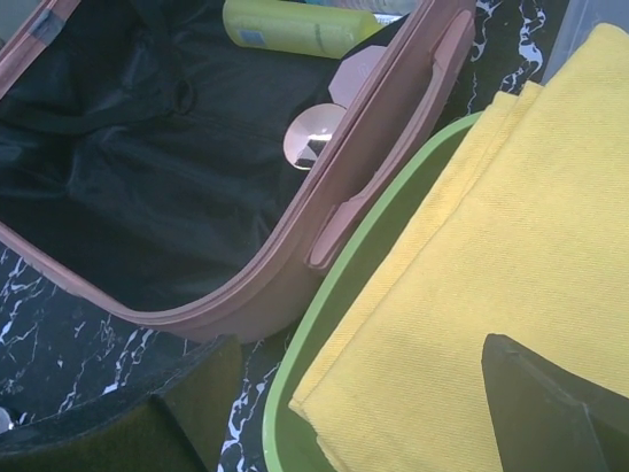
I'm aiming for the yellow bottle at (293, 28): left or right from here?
left
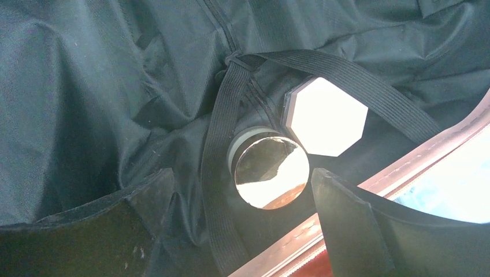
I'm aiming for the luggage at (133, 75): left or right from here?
left
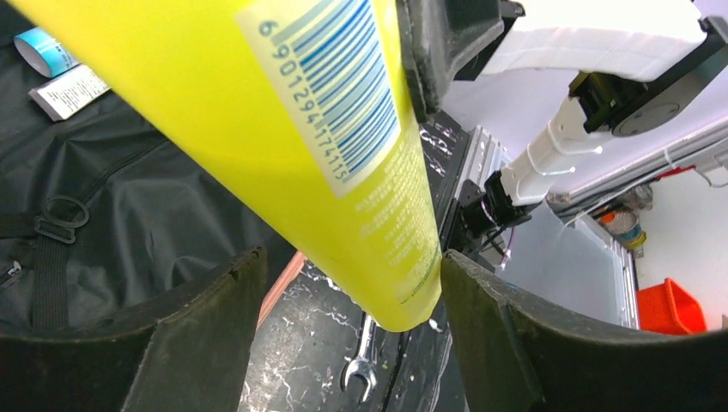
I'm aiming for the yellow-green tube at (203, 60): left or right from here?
left
